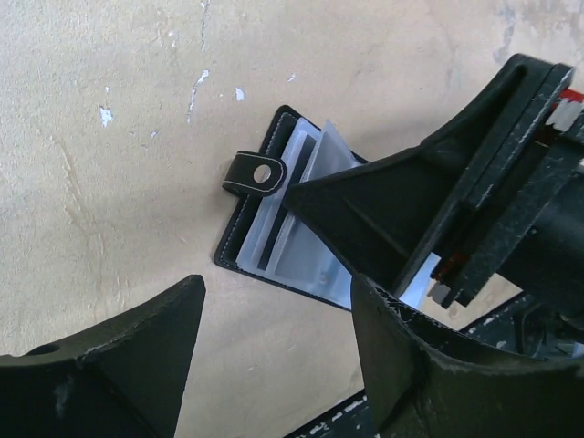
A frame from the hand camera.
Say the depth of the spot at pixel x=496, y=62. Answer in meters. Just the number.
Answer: 0.323
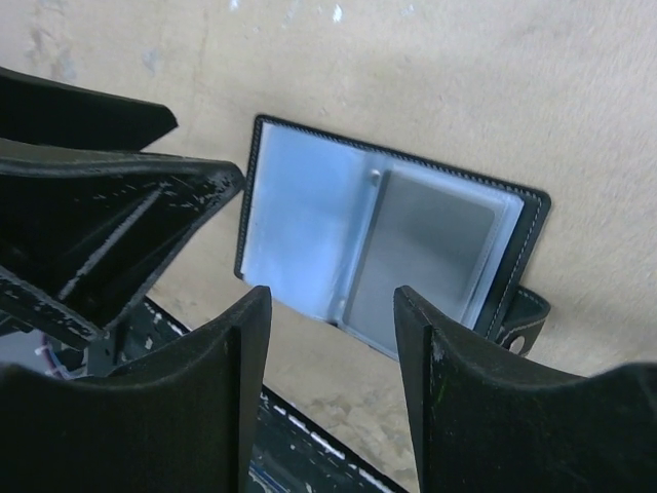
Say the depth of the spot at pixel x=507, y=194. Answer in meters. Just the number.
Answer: 0.167
